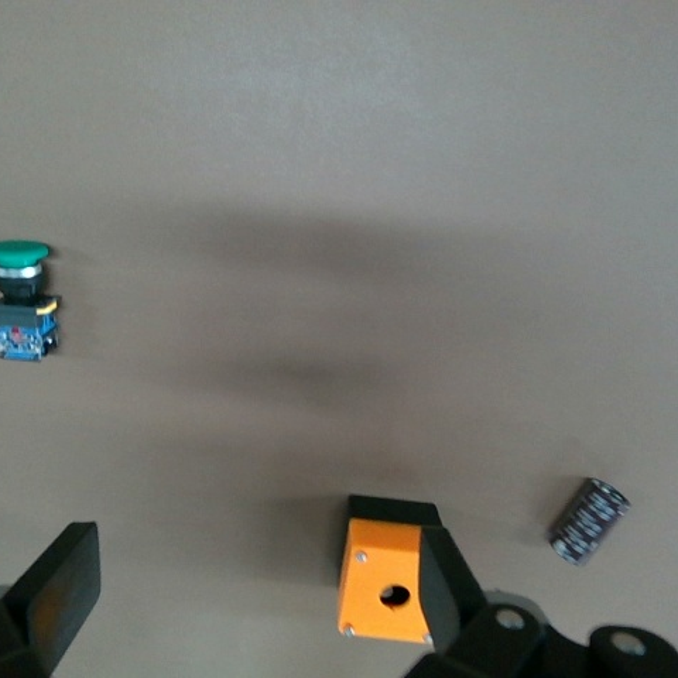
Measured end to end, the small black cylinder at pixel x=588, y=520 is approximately 7 centimetres.
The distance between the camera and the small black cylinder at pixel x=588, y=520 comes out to 41 centimetres.
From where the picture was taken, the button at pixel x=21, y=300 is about 37 centimetres away.
